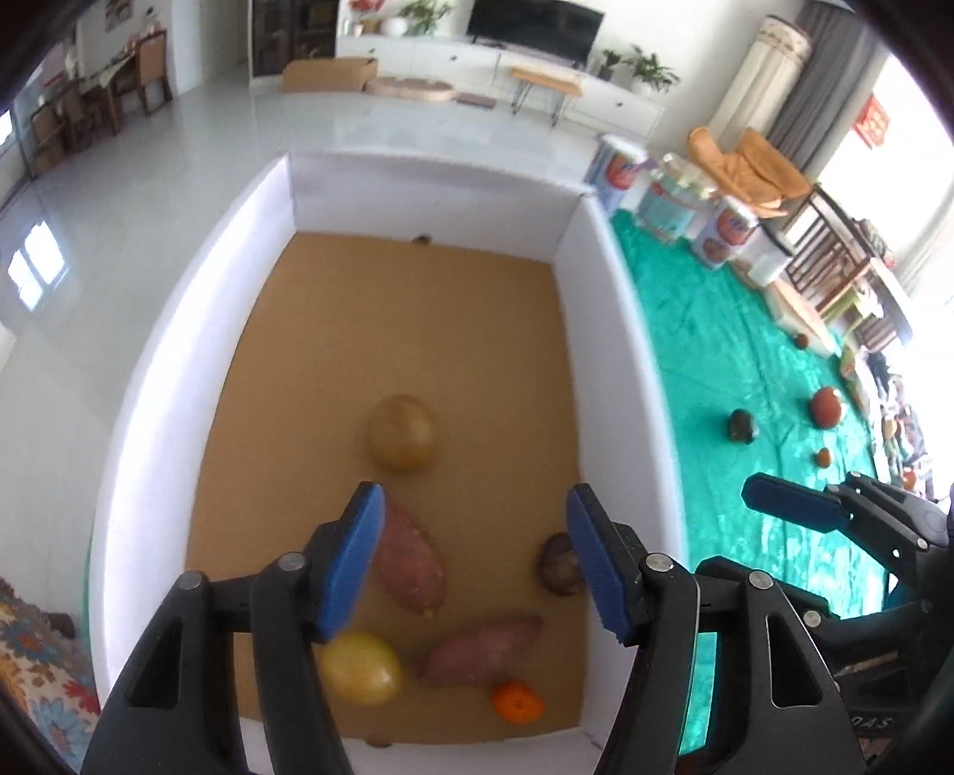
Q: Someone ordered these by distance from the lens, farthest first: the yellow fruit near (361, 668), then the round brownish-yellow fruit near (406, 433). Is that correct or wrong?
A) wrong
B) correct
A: A) wrong
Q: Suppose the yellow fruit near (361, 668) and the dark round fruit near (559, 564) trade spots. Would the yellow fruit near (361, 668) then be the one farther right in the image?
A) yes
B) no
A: A) yes
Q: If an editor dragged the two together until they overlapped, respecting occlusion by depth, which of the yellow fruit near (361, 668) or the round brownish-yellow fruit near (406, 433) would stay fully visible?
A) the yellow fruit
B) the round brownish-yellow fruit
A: A) the yellow fruit
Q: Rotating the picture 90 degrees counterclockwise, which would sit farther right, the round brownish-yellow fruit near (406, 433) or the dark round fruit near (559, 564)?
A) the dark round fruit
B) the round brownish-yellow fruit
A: A) the dark round fruit
